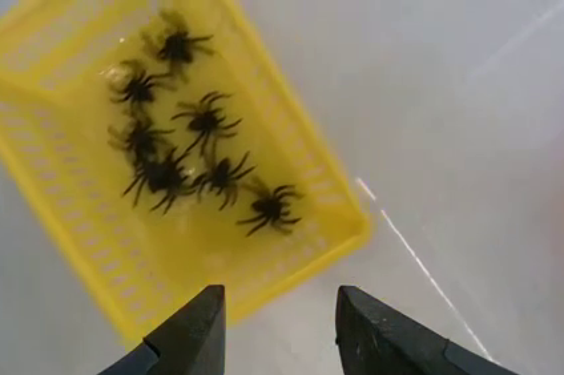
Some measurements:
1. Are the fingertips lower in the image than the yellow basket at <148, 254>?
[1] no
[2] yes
2
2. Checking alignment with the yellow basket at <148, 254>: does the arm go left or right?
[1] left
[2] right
1
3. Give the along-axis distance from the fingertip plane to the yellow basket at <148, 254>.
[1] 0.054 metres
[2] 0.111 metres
2
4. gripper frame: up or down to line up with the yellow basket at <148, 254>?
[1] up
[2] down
2
